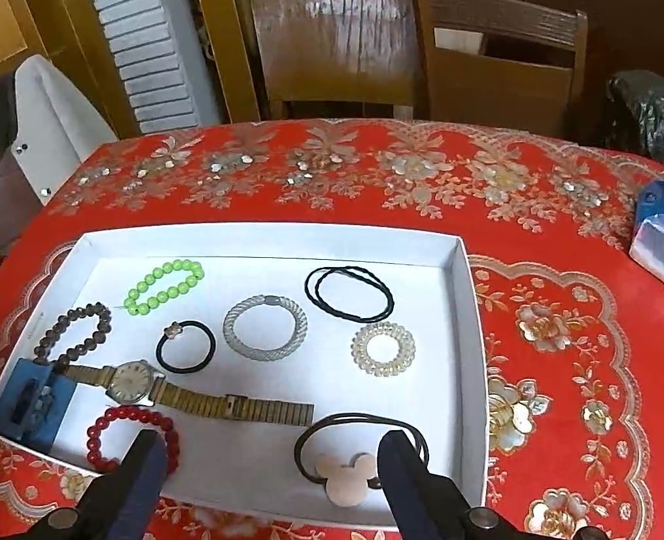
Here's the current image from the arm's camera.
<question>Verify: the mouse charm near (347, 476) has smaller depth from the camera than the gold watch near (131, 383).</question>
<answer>Yes</answer>
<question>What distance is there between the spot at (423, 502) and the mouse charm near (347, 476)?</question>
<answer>Straight line: 14.3 cm.</answer>
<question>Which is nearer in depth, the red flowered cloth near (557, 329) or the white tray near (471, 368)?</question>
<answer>I'd say the white tray.</answer>
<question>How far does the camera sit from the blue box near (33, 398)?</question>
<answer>21.8 cm.</answer>
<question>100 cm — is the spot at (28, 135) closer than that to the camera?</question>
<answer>Yes</answer>
